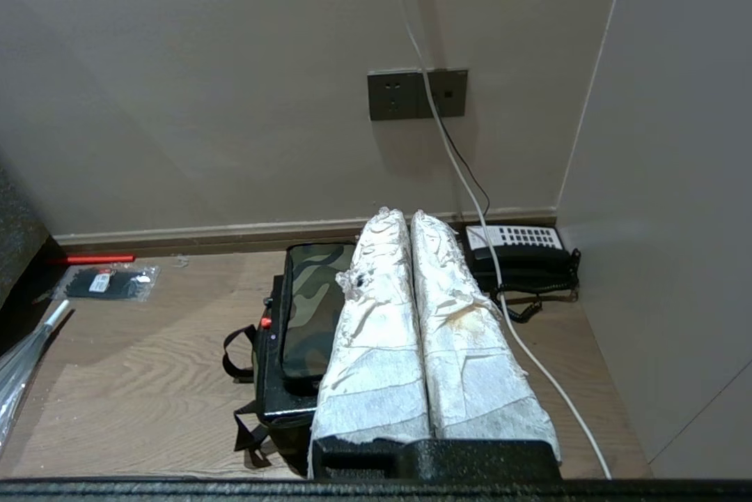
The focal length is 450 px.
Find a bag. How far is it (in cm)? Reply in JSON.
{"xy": [291, 339], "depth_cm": 67.9}
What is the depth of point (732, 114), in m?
0.482
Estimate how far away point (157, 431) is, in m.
0.783
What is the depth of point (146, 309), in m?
0.981
